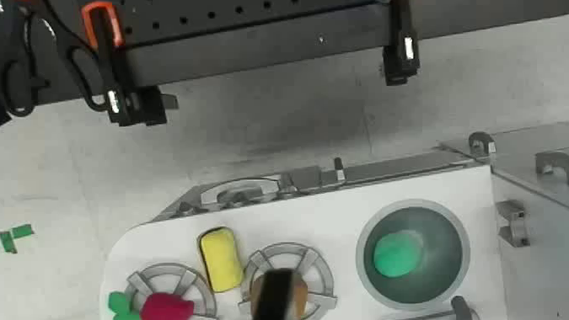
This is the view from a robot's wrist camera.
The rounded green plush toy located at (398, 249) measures 2.8 inches across.
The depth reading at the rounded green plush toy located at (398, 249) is 34.8 inches.
